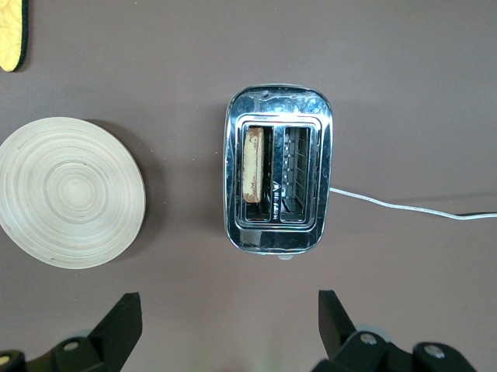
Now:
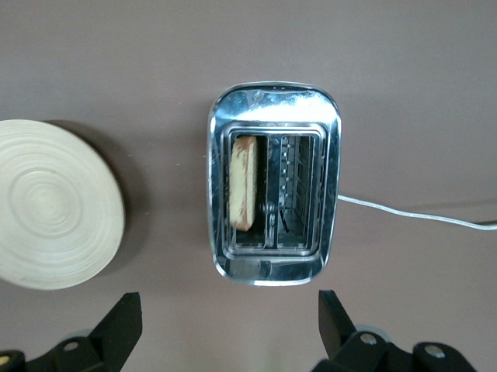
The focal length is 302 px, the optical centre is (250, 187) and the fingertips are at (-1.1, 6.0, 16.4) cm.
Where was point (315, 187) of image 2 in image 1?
[312, 170]
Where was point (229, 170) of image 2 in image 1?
[242, 152]
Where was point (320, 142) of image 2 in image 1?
[315, 132]
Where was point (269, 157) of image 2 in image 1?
[274, 144]
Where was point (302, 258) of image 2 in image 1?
[301, 230]
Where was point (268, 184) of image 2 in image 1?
[273, 166]
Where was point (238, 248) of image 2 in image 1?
[248, 221]
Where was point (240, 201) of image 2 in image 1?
[252, 176]
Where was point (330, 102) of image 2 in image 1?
[324, 101]
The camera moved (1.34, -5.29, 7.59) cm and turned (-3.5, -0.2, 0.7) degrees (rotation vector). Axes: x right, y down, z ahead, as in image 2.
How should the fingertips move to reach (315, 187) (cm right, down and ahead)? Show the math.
Same point in image 1: (312, 170)
Lens distortion: small
Corrected for the turn = (312, 170) rotated by (3.5, 0.2, -0.7) degrees = (313, 151)
Parallax in y = 151 − 187 = -36 px
Pixels from centre = 151 − 187 = -36 px
Depth = (focal length × move down − pixels from centre × move ahead) ÷ parallax = (302 × (-5.29) − (-36) × 7.59) ÷ (-36) = (-1597.58 − (-273.24)) ÷ (-36) = -1324.34 ÷ (-36) = 36.8 cm
Right of the camera = (x − centre x) × depth ÷ focal length = (315 − 250) × 36.8 ÷ 302 = 7.9 cm
Down from the camera = (y − centre y) × depth ÷ focal length = (187 − 187) × 36.8 ÷ 302 = 0.0 cm
Offset = (right, down, depth) − fingertips = (7.9, 0.0, 36.8) − (-1.1, 6.0, 16.4) = (9.0, -6.0, 20.4) cm
Would the fingertips close on that exact spot? no
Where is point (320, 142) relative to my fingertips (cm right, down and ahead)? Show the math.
Same point in image 1: (315, 132)
Lens distortion: small
Corrected for the turn = (315, 132) rotated by (3.5, 0.2, -0.7) degrees = (316, 112)
Parallax in y = 112 − 142 = -30 px
Pixels from centre = 112 − 187 = -75 px
Depth = (focal length × move down − pixels from centre × move ahead) ÷ parallax = (302 × (-5.29) − (-75) × 7.59) ÷ (-30) = (-1597.58 − (-569.25)) ÷ (-30) = -1028.33 ÷ (-30) = 34.3 cm
Right of the camera = (x − centre x) × depth ÷ focal length = (320 − 250) × 34.3 ÷ 302 = 8.0 cm
Down from the camera = (y − centre y) × depth ÷ focal length = (142 − 187) × 34.3 ÷ 302 = -5.1 cm
Offset = (right, down, depth) − fingertips = (8.0, -5.1, 34.3) − (-1.1, 6.0, 16.4) = (9.1, -11.1, 17.9) cm
Would the fingertips close on that exact spot? no
